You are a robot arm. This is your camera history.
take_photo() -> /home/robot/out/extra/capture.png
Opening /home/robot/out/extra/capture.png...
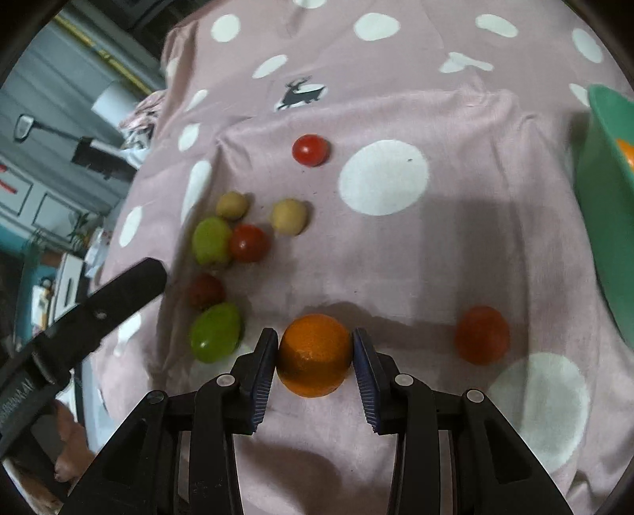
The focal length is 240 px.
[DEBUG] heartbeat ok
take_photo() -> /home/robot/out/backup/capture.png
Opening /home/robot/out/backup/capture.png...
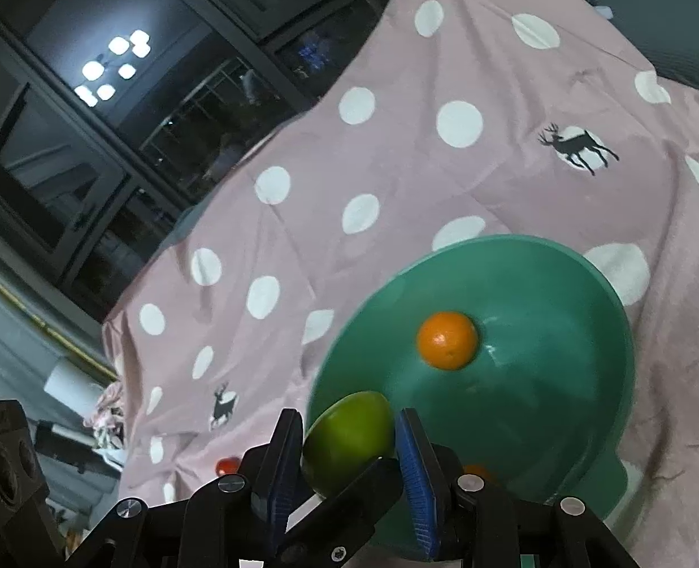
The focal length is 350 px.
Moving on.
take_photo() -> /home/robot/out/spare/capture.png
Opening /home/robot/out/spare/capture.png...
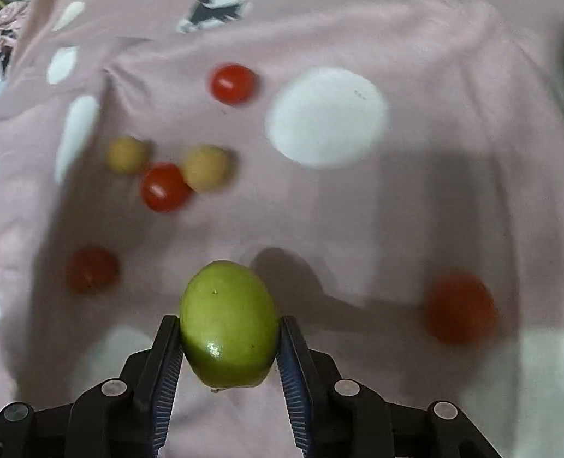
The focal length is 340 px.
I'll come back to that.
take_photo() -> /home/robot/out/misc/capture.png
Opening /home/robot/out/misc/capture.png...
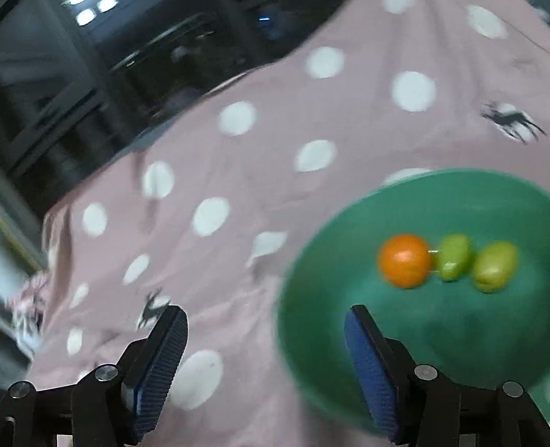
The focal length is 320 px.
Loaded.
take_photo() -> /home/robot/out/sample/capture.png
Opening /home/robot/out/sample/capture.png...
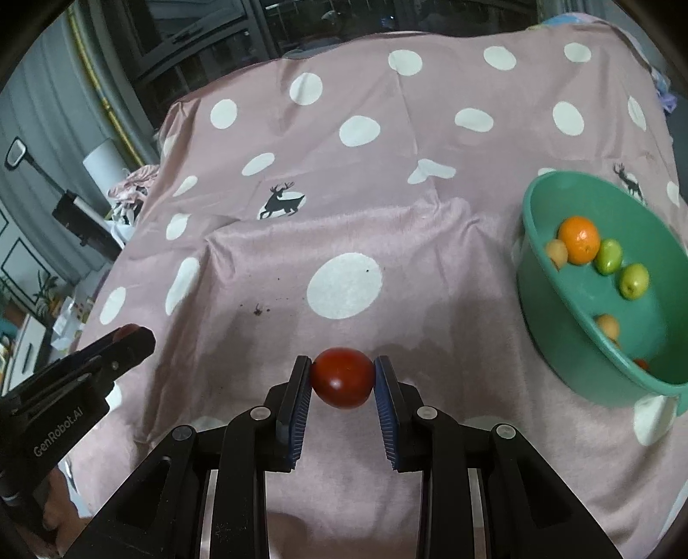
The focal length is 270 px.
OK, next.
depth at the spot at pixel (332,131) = 41 centimeters
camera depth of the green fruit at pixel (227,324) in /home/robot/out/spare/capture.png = 11 centimeters
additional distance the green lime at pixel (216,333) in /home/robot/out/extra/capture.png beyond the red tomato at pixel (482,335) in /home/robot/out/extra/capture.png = 5 centimeters
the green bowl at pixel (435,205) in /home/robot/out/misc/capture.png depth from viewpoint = 24 centimeters
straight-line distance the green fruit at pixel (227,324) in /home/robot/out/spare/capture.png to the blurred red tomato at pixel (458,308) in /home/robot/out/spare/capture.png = 8 centimeters
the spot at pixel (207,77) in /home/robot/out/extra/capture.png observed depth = 37 centimeters
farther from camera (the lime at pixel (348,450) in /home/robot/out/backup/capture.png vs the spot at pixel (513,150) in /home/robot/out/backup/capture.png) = the spot at pixel (513,150) in /home/robot/out/backup/capture.png
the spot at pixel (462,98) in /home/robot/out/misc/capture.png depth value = 39 centimeters
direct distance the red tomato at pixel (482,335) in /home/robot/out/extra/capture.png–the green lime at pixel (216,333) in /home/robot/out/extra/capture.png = 15 centimeters
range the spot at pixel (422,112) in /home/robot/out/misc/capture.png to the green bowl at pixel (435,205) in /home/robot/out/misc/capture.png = 26 centimeters
